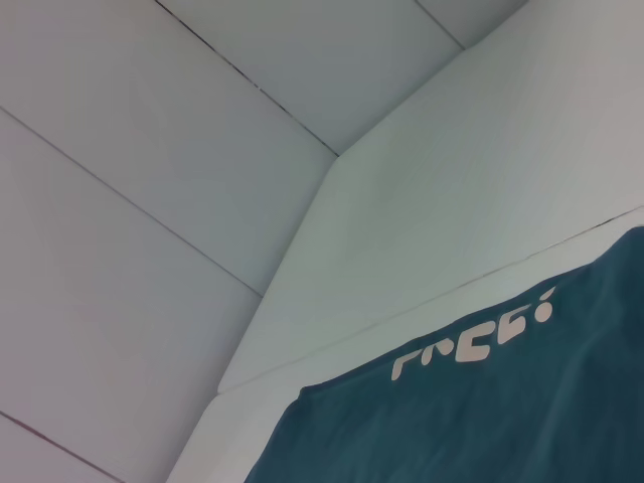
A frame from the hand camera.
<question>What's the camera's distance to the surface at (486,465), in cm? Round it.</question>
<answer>It's roughly 38 cm from the lens.</answer>
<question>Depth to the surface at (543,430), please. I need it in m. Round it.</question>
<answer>Looks like 0.36 m.</answer>
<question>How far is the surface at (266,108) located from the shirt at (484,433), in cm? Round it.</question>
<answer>I'd say 95 cm.</answer>
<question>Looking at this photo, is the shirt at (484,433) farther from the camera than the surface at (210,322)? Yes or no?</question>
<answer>no</answer>
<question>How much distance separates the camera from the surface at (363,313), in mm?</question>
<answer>That's 693 mm.</answer>
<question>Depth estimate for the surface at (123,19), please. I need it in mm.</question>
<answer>About 1118 mm.</answer>
